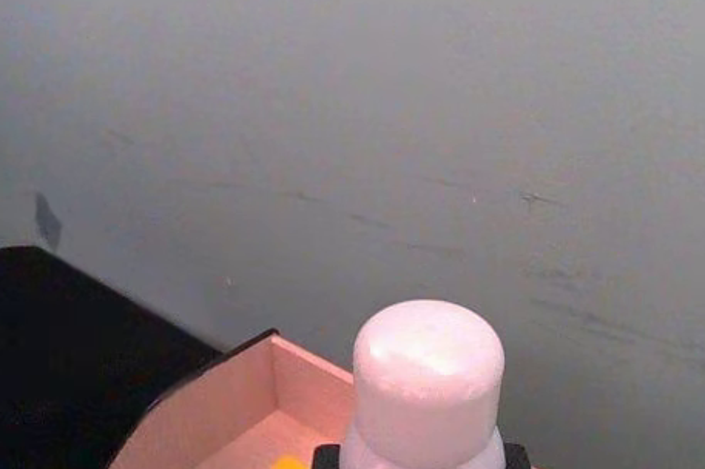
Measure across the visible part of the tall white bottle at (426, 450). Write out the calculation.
Actual span ~ 3.8 cm
Edges: (341, 450), (502, 450)
Span in pixels = 502 - 341 = 161 px
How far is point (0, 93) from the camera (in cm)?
67.3
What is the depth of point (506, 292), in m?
0.35
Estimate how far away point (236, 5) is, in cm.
39.5
